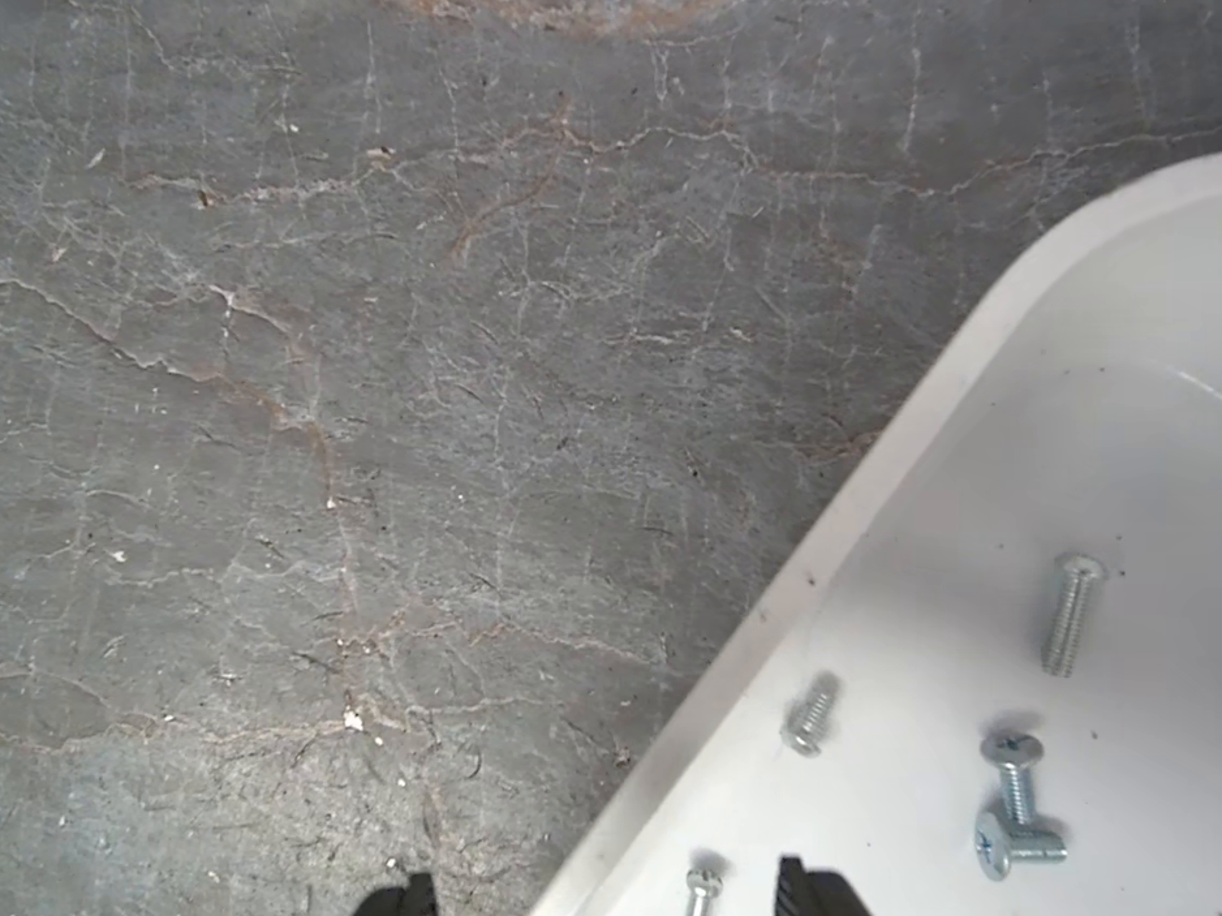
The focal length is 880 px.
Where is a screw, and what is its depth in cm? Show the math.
Position in the image: (1080, 568)
Edge pixels: (1046, 671), (1085, 555)
Size in pixels = sqrt((1085 - 1046)^2 + (671 - 555)^2) = 122 px
Real size: about 2.3 cm
Distance = focal length * real size / size in pixels = 880 * 2.3 / 122 = 16.6 cm
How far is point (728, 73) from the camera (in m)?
0.202
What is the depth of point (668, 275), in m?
0.202
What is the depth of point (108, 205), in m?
0.225
